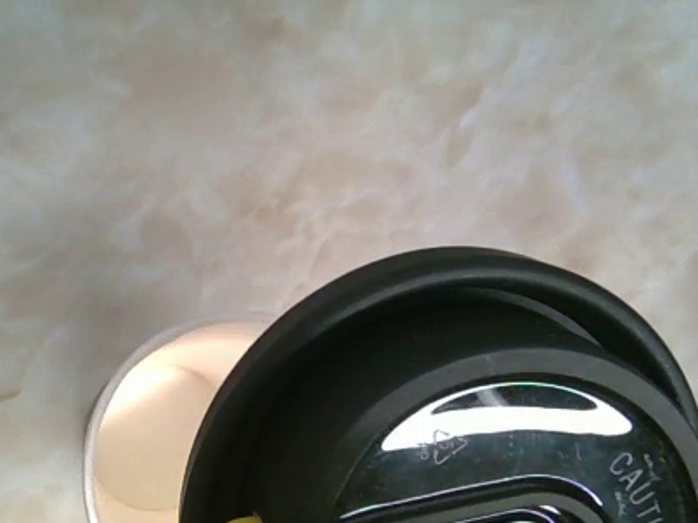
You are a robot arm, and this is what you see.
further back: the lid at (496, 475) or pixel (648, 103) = Pixel (648, 103).
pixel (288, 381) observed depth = 9.5 cm.
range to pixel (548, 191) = 40.6 cm.
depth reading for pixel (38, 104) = 27.8 cm.
